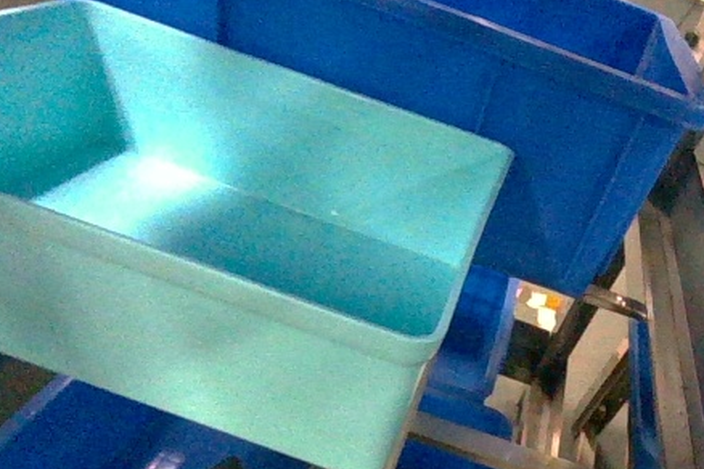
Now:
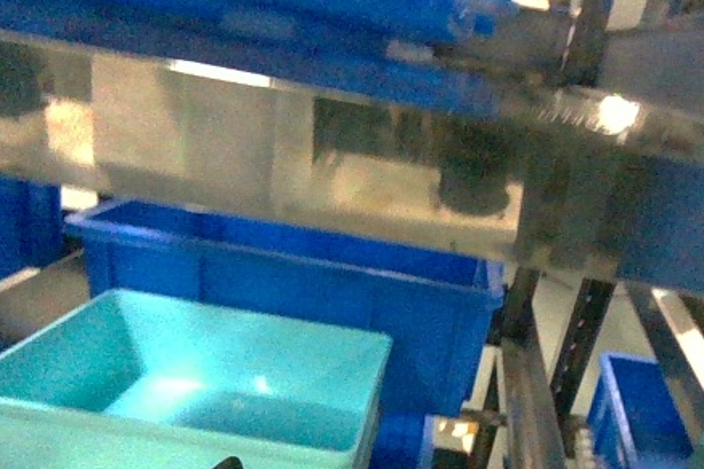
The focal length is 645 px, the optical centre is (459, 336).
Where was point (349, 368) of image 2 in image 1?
[439, 191]
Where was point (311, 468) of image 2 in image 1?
[362, 357]
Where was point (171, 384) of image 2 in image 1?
[165, 172]
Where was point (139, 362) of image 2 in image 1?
[123, 128]
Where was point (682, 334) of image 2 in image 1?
out of view
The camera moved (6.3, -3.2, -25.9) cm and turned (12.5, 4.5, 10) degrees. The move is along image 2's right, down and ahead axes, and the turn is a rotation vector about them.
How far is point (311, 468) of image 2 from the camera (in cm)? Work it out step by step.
Same point in image 1: (362, 357)
Lens distortion: small
Without the rotation = (362, 357) rotated by (-12.5, -4.5, -10) degrees = (323, 524)
Shift in y = 524 - 468 = 56 px
Pixels from centre = 524 - 336 = 188 px
Depth = (focal length · move down - pixels from centre · move ahead) / shift = (645 · (-3.2) - 188 · (-25.9)) / 56 = (-2064 - (-4869.2)) / 56 = 2805.2 / 56 = 50.1 cm
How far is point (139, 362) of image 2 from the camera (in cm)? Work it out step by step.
Same point in image 1: (123, 128)
Lens distortion: small
Without the rotation = (123, 128) rotated by (-12.5, -4.5, -10) degrees = (50, 334)
Shift in x = 50 - 139 = -89 px
Pixels from centre = 50 - 459 = -409 px
Depth = (focal length · move right - pixels from centre · move ahead) / shift = (645 · 6.3 - (-409) · (-25.9)) / (-89) = (4063.5 - 10593.1) / (-89) = -6529.6 / (-89) = 73.4 cm
